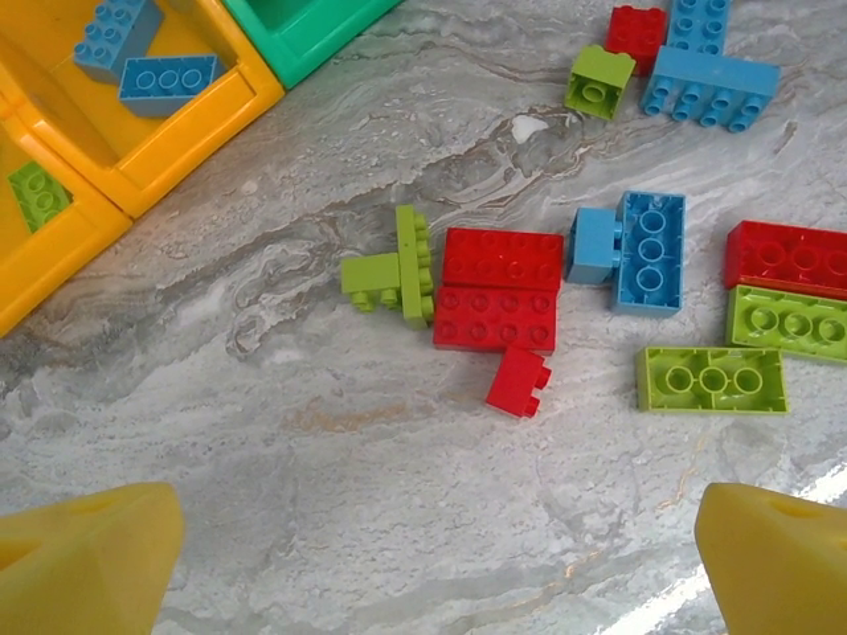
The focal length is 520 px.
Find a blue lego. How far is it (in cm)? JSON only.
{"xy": [647, 253], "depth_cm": 27.7}
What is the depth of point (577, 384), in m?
0.279
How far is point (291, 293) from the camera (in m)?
0.312
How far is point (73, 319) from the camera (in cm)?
32.6
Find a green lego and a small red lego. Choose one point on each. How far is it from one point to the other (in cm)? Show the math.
Green lego: pixel (395, 271), depth ≈ 27.4 cm
Small red lego: pixel (519, 381), depth ≈ 25.3 cm
Difference across the image ≈ 8.3 cm
Depth difference = 27.4 − 25.3 = 2.1 cm
Distance = √(difference across the image² + depth difference²) = √(8.3² + 2.1²) = 8.6 cm
